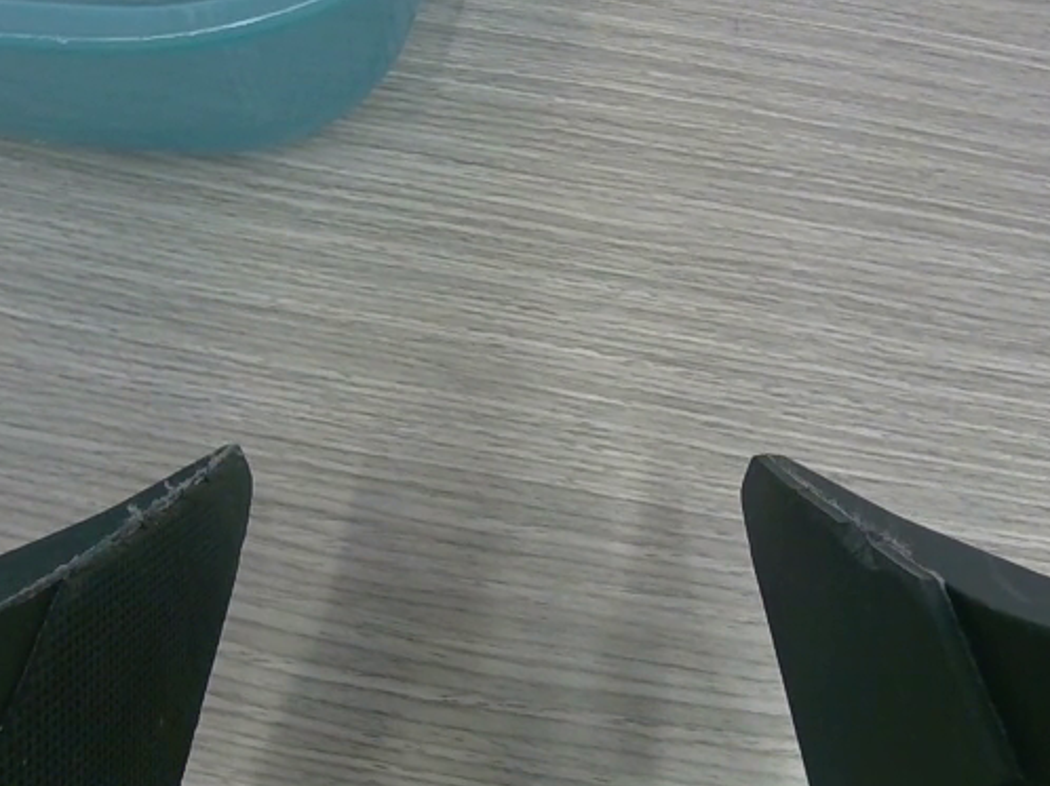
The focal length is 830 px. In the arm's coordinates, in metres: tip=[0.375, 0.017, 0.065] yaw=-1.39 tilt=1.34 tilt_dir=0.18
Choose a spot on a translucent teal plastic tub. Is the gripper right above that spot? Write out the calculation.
Translucent teal plastic tub: pixel (112, 43)
Where the gripper would land: (502, 548)
Offset right in the picture ≈ -0.074 m
Offset up in the picture ≈ 0.074 m
Picture right, in the arm's axes = (cos(yaw), sin(yaw)) = (cos(-1.39), sin(-1.39)) = (0.180, -0.984)
Picture up, in the arm's axes = (-sin(yaw), cos(yaw)) = (0.984, 0.180)
Move = offset right * picture right + offset up * picture up = -0.074 * (0.180, -0.984) + 0.074 * (0.984, 0.180) = (0.059, 0.086) m
Target = tip + move = (0.375, 0.017) + (0.059, 0.086) = (0.434, 0.103) m
Length of the move = sqrt(0.059^2 + 0.086^2) = 0.104 m
Lined up (within 0.02 m)? 0.104 >= 0.02, so no
